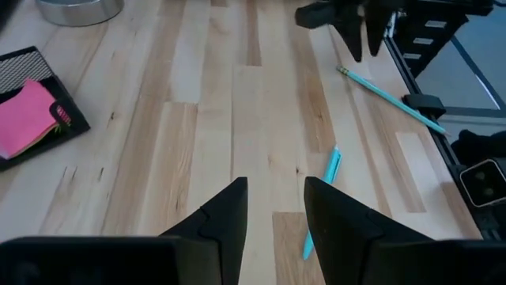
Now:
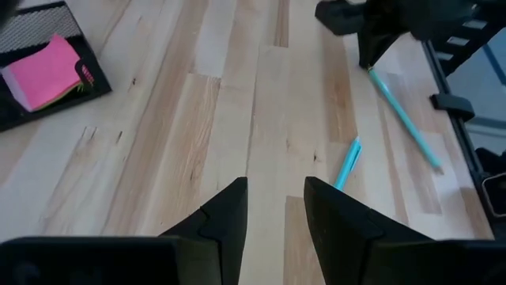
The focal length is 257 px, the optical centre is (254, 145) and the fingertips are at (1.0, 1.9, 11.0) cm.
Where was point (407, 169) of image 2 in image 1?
[388, 170]
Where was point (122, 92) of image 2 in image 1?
[101, 128]
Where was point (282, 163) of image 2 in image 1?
[266, 180]
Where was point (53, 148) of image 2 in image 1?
[33, 193]
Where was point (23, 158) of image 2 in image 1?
[2, 208]
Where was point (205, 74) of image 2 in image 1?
[181, 101]
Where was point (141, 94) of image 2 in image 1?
[120, 128]
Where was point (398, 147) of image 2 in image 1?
[377, 151]
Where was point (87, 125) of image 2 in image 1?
[67, 165]
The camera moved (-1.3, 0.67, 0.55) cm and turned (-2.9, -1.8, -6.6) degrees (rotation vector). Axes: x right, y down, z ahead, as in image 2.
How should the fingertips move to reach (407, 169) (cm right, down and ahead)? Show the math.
In image 1: (388, 170)
Lens distortion: small, but the point shifts too little to triangulate reliably
Estimated depth ≈ 30.3 cm
Right of the camera ≈ 18.2 cm
Down from the camera ≈ 2.8 cm
From the fingertips = (right, down, depth) - fingertips = (18.2, 2.8, 30.3) - (1.0, 1.9, 11.0) = (17.2, 0.9, 19.3) cm
Would the fingertips close on that exact spot? no
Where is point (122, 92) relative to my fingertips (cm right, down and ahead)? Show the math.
In image 1: (101, 128)
Lens distortion: small
Without the rotation = (101, 128) rotated by (2.9, 1.8, 6.6) degrees = (114, 98)
Disparity in x = 114 - 122 = -8 px, too small to triangulate
Estimated depth ≈ 29.8 cm
Right of the camera = (x - centre x) * depth / focal length = (122 - 254) * 29.8 / 257 = -15.3 cm
Down from the camera = (y - centre y) * depth / focal length = (92 - 145) * 29.8 / 257 = -6.1 cm
From the fingertips = (right, down, depth) - fingertips = (-15.3, -6.1, 29.8) - (1.0, 1.9, 11.0) = (-16.3, -8.0, 18.8) cm
Would the fingertips close on that exact spot? no
